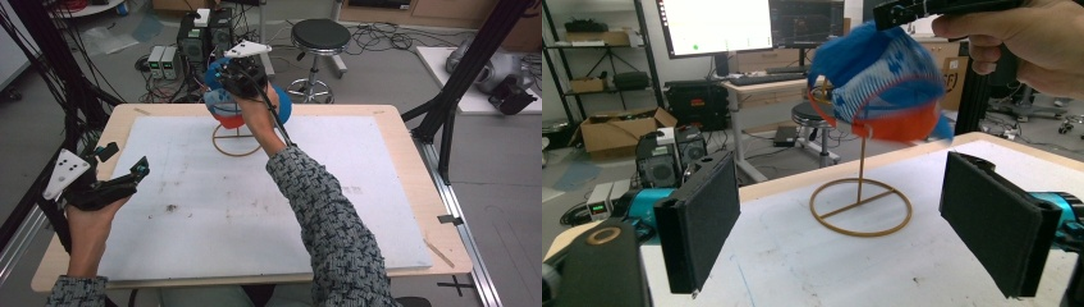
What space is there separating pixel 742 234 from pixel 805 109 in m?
0.992

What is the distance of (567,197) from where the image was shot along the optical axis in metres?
1.737

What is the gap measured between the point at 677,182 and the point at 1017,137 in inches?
120.08

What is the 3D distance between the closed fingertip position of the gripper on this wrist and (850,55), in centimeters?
24.4

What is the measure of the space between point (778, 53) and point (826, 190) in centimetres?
231.2

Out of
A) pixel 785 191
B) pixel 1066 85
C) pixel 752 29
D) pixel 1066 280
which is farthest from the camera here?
pixel 752 29

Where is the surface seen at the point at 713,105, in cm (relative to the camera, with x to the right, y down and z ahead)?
(-99.5, -48.2, 277.5)

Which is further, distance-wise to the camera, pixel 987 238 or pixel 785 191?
pixel 785 191

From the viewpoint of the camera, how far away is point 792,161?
2.158 meters

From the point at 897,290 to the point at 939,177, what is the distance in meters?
0.297

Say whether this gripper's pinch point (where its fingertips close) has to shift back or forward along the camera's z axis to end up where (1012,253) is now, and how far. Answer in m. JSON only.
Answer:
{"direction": "back", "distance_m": 0.044}

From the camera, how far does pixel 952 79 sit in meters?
2.998

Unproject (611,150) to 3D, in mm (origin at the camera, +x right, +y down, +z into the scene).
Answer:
(-1666, -28, 2275)

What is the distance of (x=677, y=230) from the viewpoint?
6.9 cm

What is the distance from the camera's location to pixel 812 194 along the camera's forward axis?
0.474m

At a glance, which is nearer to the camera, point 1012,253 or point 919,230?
point 1012,253

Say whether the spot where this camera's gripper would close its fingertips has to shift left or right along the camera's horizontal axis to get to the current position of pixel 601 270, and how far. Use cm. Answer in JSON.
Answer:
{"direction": "left", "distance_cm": 4.9}

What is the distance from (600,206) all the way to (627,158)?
1.034 m

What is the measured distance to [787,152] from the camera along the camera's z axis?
231.8 centimetres

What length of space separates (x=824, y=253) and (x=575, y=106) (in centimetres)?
325.3

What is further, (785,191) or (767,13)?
(767,13)

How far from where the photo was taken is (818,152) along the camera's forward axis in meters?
2.211

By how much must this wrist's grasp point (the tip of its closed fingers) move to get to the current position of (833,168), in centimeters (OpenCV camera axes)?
(3.1, 2.3, 46.6)

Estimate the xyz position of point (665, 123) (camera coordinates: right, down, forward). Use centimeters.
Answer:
(-126.8, -25.9, 236.7)

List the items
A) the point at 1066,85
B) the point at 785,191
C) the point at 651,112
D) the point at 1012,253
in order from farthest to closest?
1. the point at 651,112
2. the point at 785,191
3. the point at 1066,85
4. the point at 1012,253

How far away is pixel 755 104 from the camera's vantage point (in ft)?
6.452

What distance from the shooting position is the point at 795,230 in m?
0.396
